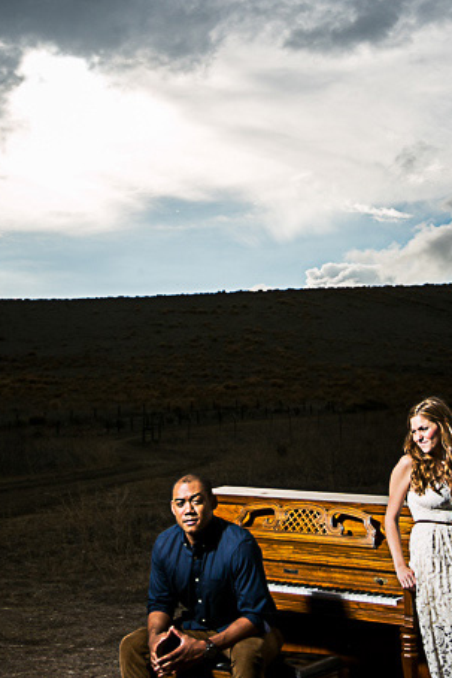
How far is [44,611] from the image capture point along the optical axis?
31.1ft

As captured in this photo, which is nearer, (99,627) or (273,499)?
(273,499)

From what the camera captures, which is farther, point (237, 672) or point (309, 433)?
point (309, 433)

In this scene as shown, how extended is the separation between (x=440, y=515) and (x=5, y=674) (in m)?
3.91

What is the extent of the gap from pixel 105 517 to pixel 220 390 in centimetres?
3669

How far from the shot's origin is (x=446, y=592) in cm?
502

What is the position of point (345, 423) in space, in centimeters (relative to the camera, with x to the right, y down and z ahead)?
(392, 275, 3150)

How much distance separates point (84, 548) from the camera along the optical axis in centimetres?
1264

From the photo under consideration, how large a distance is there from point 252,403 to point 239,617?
129ft

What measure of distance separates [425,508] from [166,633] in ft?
4.84

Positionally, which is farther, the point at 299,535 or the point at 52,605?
the point at 52,605

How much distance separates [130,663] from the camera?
500 centimetres

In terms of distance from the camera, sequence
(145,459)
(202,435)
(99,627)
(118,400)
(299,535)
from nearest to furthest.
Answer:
(299,535), (99,627), (145,459), (202,435), (118,400)

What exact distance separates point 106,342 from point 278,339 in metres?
13.2

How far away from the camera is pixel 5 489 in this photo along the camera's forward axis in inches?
769

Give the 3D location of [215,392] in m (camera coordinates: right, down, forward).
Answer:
(-0.56, 2.79, 50.52)

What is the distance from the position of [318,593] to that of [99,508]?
1036 cm

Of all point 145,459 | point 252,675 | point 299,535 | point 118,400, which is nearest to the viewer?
point 252,675

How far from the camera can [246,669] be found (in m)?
4.78

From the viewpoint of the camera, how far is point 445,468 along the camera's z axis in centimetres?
503

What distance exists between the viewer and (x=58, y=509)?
1610 cm

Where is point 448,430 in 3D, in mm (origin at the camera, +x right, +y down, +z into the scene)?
(1169, 479, 5046)

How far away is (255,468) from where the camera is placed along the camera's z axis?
2169 centimetres
